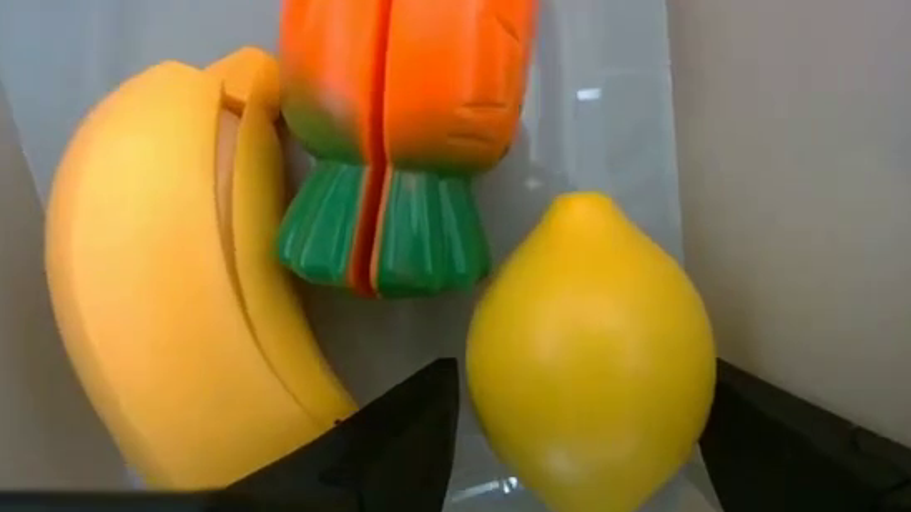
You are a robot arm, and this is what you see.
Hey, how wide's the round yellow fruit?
41 mm
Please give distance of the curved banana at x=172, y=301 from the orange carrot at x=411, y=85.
43 mm
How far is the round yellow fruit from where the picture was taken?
75 mm
